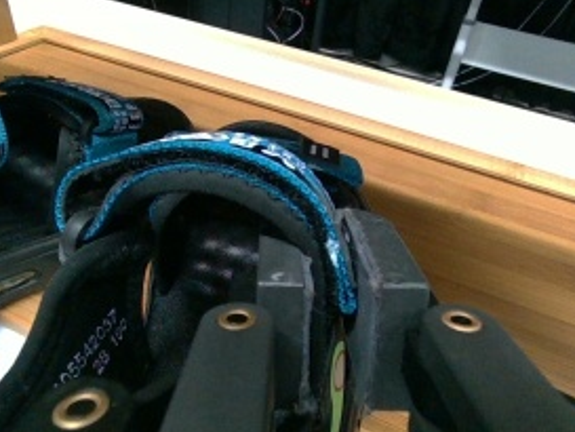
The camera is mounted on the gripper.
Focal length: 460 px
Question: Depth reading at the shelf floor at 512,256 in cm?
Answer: Roughly 22.7 centimeters.

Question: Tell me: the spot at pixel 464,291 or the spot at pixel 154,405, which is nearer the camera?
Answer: The spot at pixel 154,405.

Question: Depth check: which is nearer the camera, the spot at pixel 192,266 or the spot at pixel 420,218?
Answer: The spot at pixel 192,266.

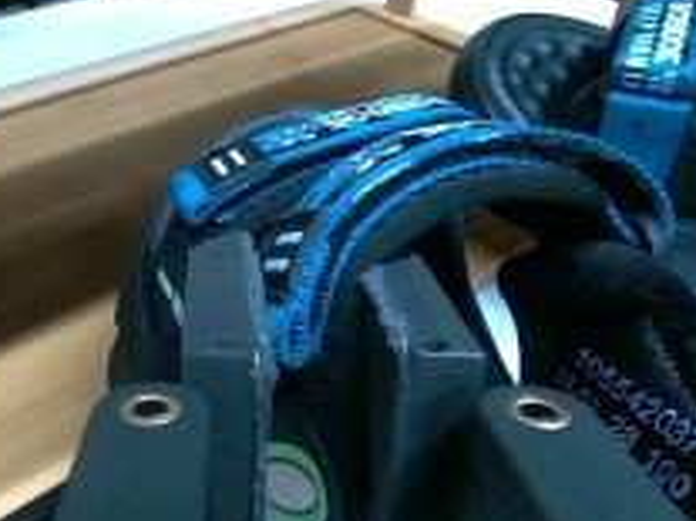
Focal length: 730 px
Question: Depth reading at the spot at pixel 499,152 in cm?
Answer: Roughly 9.9 centimeters.

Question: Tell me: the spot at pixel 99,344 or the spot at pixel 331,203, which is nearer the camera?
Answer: The spot at pixel 331,203.

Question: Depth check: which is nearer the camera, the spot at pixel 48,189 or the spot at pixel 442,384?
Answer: The spot at pixel 442,384.

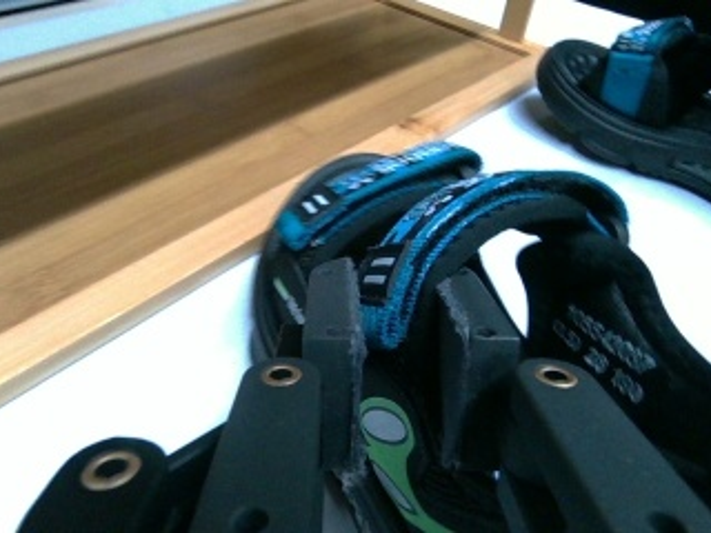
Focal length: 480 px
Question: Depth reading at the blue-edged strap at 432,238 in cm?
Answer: Roughly 9.6 centimeters.

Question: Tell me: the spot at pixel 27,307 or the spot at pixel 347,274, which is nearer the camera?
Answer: The spot at pixel 347,274.

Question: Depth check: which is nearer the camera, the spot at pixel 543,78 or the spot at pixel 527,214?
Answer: The spot at pixel 527,214.

